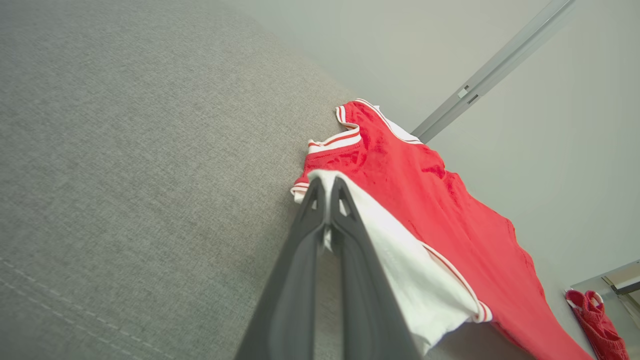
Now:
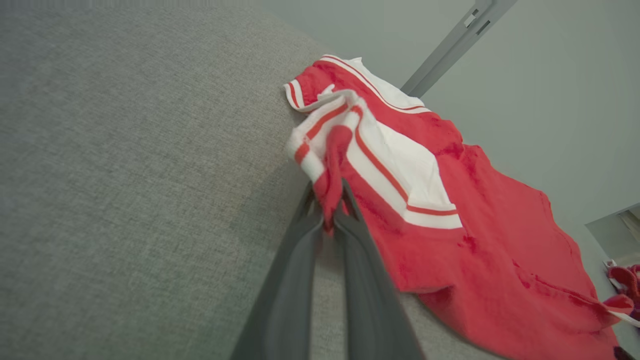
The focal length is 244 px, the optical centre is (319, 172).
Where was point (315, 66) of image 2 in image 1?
[351, 103]
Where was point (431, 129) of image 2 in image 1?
[422, 154]
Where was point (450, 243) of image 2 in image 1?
[426, 207]
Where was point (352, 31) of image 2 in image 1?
[372, 89]
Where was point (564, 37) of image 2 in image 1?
[537, 113]
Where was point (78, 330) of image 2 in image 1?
[259, 177]
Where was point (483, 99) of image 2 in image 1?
[473, 155]
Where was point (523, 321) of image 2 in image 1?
[470, 261]
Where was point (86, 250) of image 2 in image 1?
[260, 151]
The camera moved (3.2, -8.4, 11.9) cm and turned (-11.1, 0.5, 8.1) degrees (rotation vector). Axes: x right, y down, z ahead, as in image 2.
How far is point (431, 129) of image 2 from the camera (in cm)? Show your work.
Match in image 1: (422, 154)
Lens distortion: small
Without the rotation = (422, 154) rotated by (11.1, -0.5, -8.1) degrees = (416, 90)
Parallax in y = 90 - 129 = -39 px
Pixels from centre = 90 - 172 = -82 px
Depth = (focal length * move down - pixels from centre * move ahead) / parallax = (244 * (-8.4) - (-82) * 11.9) / (-39) = (-2049.6 - (-975.8)) / (-39) = -1073.8 / (-39) = 27.5 cm
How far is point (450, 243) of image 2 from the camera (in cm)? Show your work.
Match in image 1: (426, 207)
Lens distortion: small
Without the rotation = (426, 207) rotated by (11.1, -0.5, -8.1) degrees = (424, 144)
Parallax in y = 144 - 243 = -99 px
Pixels from centre = 144 - 172 = -28 px
Depth = (focal length * move down - pixels from centre * move ahead) / parallax = (244 * (-8.4) - (-28) * 11.9) / (-99) = (-2049.6 - (-333.2)) / (-99) = -1716.4 / (-99) = 17.3 cm
